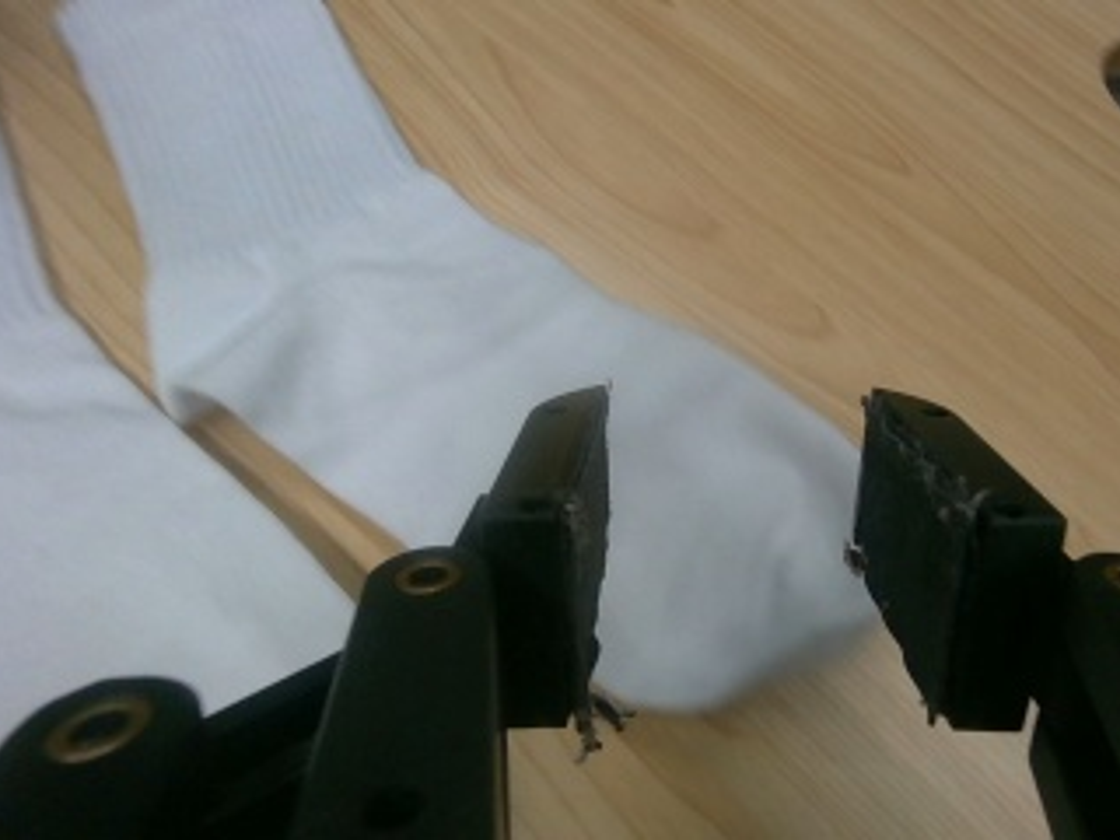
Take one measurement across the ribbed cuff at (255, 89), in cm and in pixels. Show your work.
Real size ≈ 7.0 cm
Opposite edges: (113, 145), (348, 53)
Apparent size = √((348 - 113)² + (145 - 53)²) = 252 px
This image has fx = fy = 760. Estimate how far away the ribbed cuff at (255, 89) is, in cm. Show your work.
Depth = focal length × real size / apparent size = 760 × 7.0 / 252 = 21.1 cm
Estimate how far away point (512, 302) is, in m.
0.200
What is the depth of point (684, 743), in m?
0.161
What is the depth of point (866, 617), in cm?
17.6
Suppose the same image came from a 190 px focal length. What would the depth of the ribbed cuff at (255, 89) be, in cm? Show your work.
Depth = focal length × real size / apparent size = 190 × 7.0 / 252 = 5.3 cm
